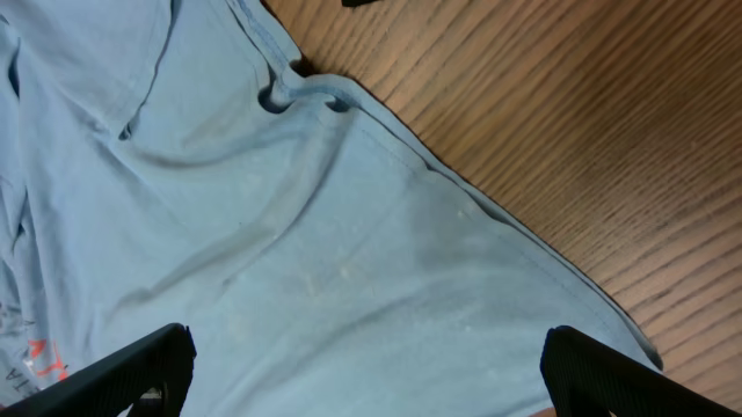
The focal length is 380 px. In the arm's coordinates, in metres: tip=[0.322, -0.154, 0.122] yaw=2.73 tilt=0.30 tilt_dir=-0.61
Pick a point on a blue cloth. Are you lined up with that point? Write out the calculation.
Blue cloth: at (230, 204)
Going straight down, the gripper lands at: (437, 189)
Error right in the image ≈ -0.142 m
Error up in the image ≈ -0.027 m
Image right, in the arm's axes = (cos(yaw), sin(yaw)) = (cos(2.73), sin(2.73)) = (-0.916, 0.400)
Image up, in the arm's axes = (-sin(yaw), cos(yaw)) = (-0.400, -0.916)
Move = error right × image right + error up × image up = -0.142 × (-0.916, 0.400) + (-0.027) × (-0.400, -0.916) = (0.141, -0.032) m
New position = tip + move = (0.322, -0.154) + (0.141, -0.032) = (0.463, -0.186) m
Length of the move = √(0.141² + (-0.032)²) = 0.145 m
Lined up (within 0.02 m)? 0.145 ≥ 0.02, so no
